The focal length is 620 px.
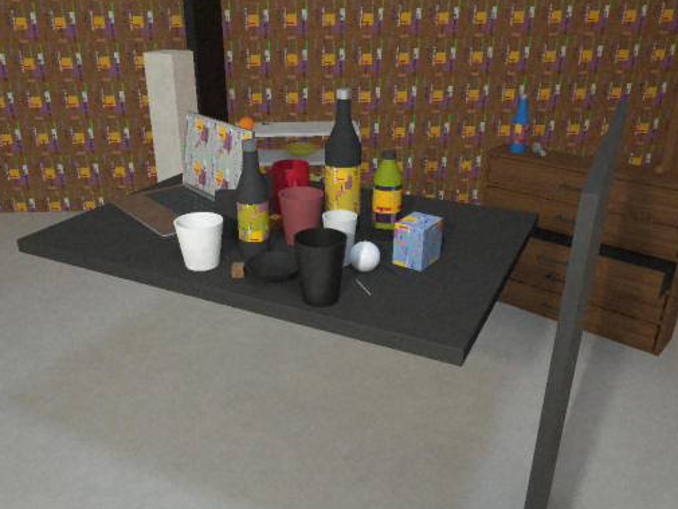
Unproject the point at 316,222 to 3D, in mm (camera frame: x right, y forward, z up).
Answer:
(-46, 1257, 65)

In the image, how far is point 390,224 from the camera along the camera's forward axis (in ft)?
4.47

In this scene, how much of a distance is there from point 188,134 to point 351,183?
52.4 centimetres

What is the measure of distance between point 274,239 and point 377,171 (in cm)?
26.5

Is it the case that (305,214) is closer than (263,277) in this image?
No

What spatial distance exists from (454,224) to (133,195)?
78.9cm

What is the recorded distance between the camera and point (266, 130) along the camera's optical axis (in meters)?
2.85

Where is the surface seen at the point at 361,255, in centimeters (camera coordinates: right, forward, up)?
(4.2, 113.7, -0.2)

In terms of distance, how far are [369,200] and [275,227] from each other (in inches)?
11.73

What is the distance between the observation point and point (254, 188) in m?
1.16

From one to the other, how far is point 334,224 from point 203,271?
26.4 centimetres

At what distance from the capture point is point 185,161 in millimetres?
1602

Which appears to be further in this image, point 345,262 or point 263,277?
point 345,262

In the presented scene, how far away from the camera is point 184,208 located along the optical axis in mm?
1445

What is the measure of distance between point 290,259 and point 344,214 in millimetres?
137

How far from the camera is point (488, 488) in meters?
1.78

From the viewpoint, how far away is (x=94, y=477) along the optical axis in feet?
5.84

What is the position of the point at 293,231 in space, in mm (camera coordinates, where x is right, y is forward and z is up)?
(-92, 1253, 46)

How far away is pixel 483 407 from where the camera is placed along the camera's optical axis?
2.12m

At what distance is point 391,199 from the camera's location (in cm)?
133.9
